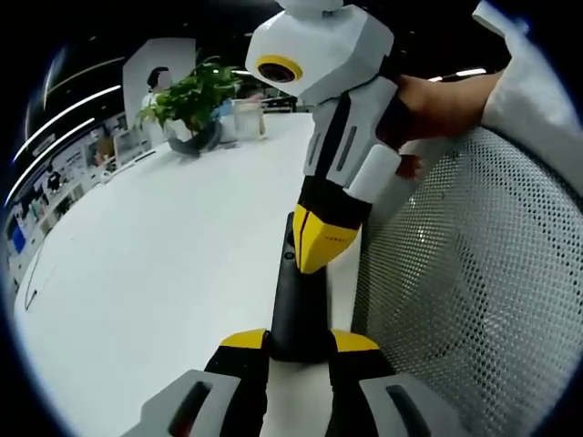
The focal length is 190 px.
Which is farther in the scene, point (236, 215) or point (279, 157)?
point (279, 157)

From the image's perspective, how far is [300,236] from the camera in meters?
0.122

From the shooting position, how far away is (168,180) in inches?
14.07

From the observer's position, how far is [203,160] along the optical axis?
0.438m

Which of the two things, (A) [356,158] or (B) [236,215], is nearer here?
(A) [356,158]

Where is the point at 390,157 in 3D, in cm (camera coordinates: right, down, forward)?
(3.9, -3.3, 7.3)

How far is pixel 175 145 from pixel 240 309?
0.508m

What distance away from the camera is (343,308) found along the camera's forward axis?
143 mm

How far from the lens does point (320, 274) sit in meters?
0.151

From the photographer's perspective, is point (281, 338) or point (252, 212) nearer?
point (281, 338)

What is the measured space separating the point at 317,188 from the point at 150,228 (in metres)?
0.264

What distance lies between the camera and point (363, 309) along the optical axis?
144 mm

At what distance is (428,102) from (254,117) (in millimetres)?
559

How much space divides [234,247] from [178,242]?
0.258ft

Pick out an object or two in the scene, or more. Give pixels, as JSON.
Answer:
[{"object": "white sleeve", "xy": [537, 91]}]

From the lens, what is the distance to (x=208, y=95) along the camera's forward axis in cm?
42.7

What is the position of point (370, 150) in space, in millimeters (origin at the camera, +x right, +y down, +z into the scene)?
(30, -36, 75)

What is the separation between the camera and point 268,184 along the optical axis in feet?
1.001
